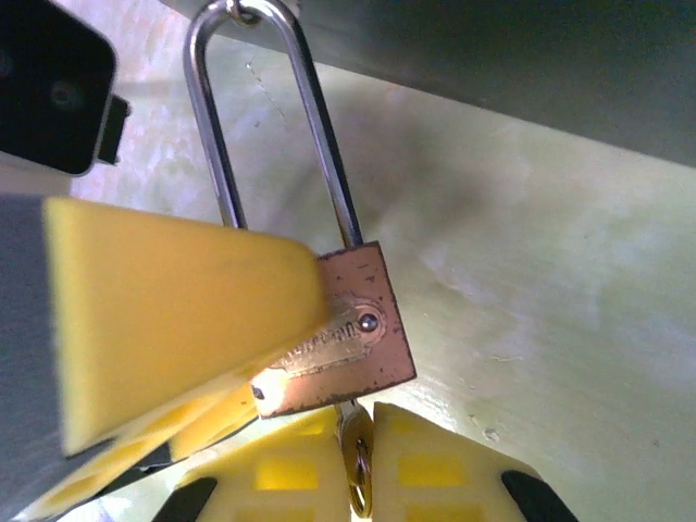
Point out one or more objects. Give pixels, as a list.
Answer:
- key (353, 462)

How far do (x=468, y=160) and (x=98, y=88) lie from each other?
0.350 ft

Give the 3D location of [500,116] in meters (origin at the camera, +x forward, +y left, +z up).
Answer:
(0.107, -0.038, 0.037)

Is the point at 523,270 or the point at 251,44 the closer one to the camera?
the point at 523,270

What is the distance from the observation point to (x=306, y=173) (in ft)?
0.482

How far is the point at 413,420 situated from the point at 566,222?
5.6cm

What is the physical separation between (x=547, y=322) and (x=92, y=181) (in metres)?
0.265

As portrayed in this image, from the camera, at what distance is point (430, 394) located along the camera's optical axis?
0.113 metres

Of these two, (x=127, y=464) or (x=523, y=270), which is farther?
(x=523, y=270)

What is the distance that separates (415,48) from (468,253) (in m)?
0.063

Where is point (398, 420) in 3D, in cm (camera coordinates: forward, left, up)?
(8.2, -0.9, -3.1)

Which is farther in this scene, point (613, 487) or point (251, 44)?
point (251, 44)

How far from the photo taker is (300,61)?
0.264 feet

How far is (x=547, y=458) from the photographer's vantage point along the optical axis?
3.73 inches

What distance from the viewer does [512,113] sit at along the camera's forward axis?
105mm

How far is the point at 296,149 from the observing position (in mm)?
151

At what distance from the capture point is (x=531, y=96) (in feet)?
0.336

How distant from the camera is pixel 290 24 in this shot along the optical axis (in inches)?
3.20
